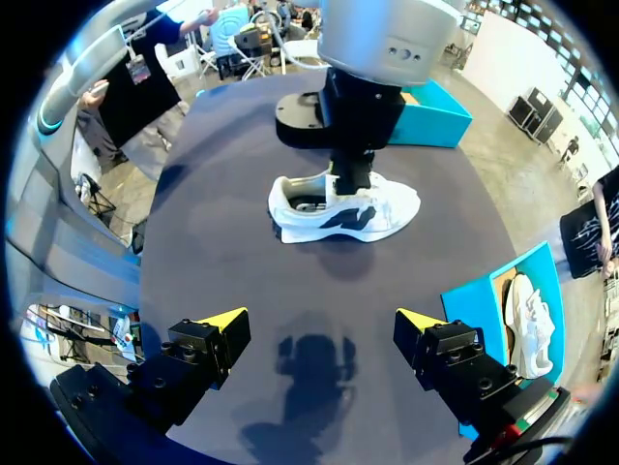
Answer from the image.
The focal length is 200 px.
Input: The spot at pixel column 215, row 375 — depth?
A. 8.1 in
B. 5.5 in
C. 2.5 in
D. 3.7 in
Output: C.
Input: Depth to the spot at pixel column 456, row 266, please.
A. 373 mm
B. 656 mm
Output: A.
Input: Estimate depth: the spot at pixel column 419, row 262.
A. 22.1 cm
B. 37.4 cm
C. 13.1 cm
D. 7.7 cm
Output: B.
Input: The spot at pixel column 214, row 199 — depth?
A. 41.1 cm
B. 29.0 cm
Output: A.
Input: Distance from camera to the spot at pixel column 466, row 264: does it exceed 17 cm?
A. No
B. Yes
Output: B.
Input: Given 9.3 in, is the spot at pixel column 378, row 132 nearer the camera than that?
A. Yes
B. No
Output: A.
